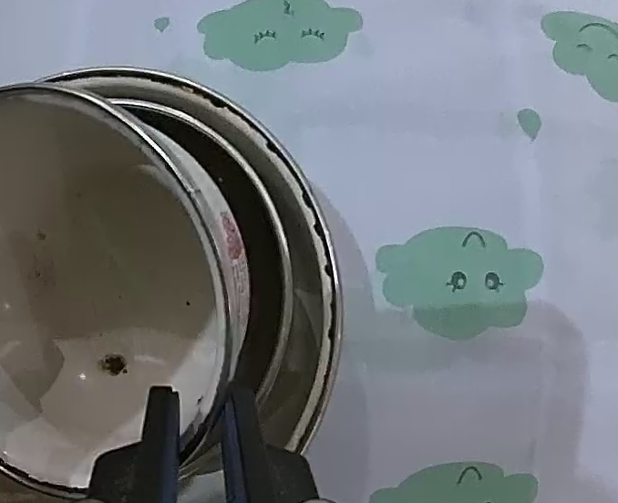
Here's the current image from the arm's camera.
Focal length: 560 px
Which one is closer to the lens, the spot at pixel (182, 195) or the spot at pixel (607, 99), in this image?
spot at pixel (182, 195)

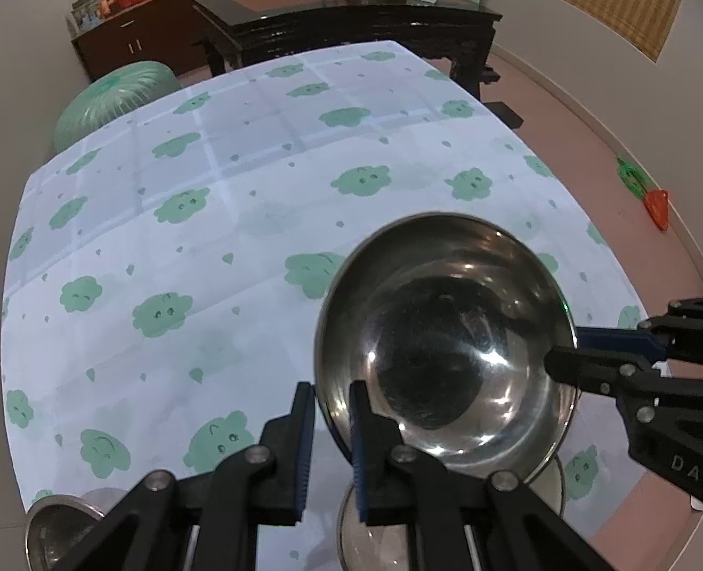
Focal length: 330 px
Which one is closer to the lens, the spot at pixel (384, 436) or the spot at pixel (213, 264), in this image?
spot at pixel (384, 436)

